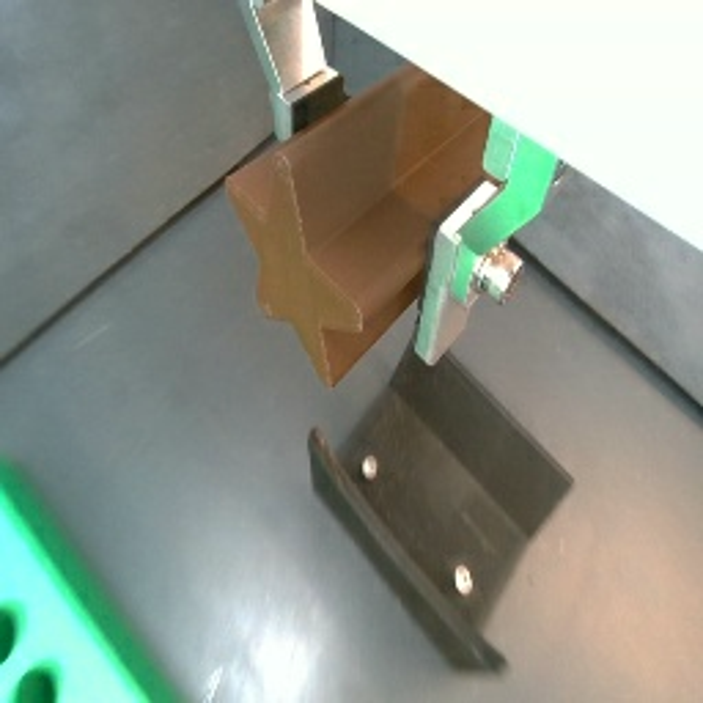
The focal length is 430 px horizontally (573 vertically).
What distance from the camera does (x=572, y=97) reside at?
0.066 metres

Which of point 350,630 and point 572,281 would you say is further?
point 572,281

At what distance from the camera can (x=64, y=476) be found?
0.936 ft

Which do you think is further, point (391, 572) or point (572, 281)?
point (572, 281)

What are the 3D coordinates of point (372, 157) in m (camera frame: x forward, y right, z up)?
(0.119, 0.008, 0.041)

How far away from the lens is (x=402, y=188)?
124 millimetres

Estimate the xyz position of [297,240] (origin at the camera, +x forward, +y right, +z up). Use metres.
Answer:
(0.114, -0.012, 0.023)

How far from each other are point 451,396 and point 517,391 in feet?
0.214

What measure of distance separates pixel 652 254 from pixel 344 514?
26.5 centimetres

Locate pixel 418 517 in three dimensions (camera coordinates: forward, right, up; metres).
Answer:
(0.275, 0.048, -0.078)

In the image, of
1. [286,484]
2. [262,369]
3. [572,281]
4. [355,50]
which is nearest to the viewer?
[286,484]

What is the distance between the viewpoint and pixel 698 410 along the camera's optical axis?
1.033ft

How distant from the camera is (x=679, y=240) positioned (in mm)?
305

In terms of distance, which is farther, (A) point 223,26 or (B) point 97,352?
(A) point 223,26

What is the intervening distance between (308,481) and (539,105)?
245mm

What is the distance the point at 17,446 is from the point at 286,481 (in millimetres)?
186

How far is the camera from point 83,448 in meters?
0.293

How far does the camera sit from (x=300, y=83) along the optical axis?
0.138 m

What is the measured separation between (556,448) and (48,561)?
31.5 cm

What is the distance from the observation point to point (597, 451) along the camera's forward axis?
30.2cm

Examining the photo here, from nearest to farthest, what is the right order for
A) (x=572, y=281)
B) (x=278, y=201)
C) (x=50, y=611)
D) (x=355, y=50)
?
(x=278, y=201)
(x=50, y=611)
(x=572, y=281)
(x=355, y=50)

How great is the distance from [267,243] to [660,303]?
31.5cm

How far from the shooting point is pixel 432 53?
8.0cm
